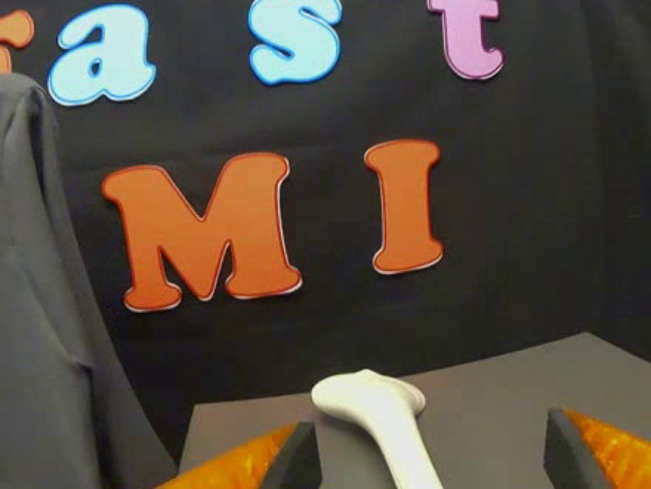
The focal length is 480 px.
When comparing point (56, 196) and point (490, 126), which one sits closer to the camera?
point (56, 196)

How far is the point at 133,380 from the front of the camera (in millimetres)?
1007

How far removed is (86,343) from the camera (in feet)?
1.087

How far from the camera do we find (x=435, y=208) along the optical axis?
114.9 centimetres

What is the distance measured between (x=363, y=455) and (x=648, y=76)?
1.344 meters

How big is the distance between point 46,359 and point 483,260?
3.530 ft

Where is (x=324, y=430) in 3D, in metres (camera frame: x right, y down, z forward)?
(-0.008, 0.218, 0.466)

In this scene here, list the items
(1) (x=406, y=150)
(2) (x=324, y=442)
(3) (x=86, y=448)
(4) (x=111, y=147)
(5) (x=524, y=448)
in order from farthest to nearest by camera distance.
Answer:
1. (1) (x=406, y=150)
2. (4) (x=111, y=147)
3. (2) (x=324, y=442)
4. (5) (x=524, y=448)
5. (3) (x=86, y=448)

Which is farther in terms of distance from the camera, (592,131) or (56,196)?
(592,131)

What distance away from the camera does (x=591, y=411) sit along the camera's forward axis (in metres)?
0.398

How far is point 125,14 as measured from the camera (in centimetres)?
93.1

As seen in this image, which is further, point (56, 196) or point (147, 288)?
point (147, 288)

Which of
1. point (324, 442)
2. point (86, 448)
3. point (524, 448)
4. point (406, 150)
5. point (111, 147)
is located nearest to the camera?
point (86, 448)

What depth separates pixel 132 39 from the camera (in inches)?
37.11

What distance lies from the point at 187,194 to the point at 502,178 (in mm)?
777

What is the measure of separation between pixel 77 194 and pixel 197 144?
11.56 inches

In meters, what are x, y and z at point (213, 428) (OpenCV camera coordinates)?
(-0.132, 0.230, 0.493)

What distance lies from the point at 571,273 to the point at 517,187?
0.341 m

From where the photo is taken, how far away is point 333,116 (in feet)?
3.502

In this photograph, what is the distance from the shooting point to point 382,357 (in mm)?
1164

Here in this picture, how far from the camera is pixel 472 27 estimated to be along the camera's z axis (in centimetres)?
113.0

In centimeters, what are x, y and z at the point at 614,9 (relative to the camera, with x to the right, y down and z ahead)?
(86.1, -85.2, 114.0)

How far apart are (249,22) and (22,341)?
95.3cm
